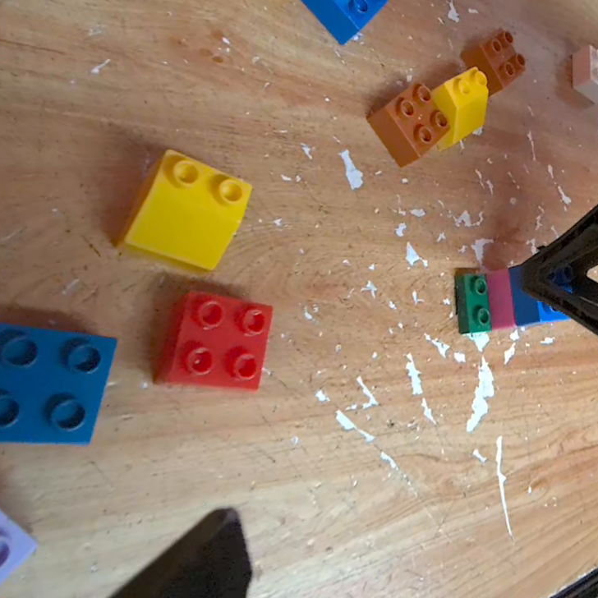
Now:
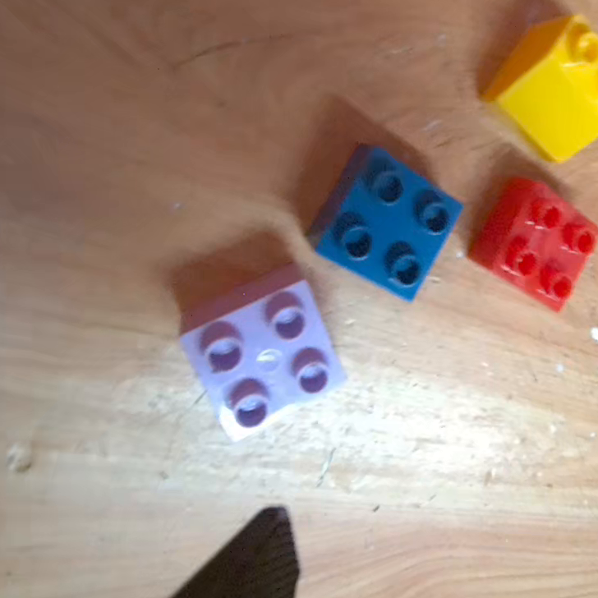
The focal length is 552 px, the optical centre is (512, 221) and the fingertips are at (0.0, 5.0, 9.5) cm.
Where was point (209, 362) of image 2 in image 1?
out of view
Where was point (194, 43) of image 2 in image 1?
out of view
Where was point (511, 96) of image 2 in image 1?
[135, 233]
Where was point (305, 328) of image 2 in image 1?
out of view
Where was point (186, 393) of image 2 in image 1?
out of view
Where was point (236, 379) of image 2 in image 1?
out of view
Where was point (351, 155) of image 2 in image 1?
out of view
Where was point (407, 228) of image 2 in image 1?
[58, 379]
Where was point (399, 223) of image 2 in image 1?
[46, 377]
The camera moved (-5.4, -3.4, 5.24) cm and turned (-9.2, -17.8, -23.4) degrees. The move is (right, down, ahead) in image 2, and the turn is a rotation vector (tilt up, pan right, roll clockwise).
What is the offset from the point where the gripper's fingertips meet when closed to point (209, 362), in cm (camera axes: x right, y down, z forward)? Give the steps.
Match in image 1: out of view, so can't triangulate
Depth by eye ≈ 13.3 cm
Right of the camera ≈ -7.3 cm
Down from the camera ≈ 3.2 cm
Offset = (right, down, depth) - fingertips = (-7.3, 3.2, 13.3) - (0.0, 5.0, 9.5) = (-7.3, -1.8, 3.8) cm
Between the fingers? no
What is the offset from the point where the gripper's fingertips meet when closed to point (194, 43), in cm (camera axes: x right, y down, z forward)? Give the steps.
Match in image 1: out of view, so can't triangulate
Depth by eye ≈ 14.2 cm
Right of the camera ≈ -8.2 cm
Down from the camera ≈ -4.3 cm
Offset = (right, down, depth) - fingertips = (-8.2, -4.3, 14.2) - (0.0, 5.0, 9.5) = (-8.2, -9.3, 4.7) cm
Between the fingers? no
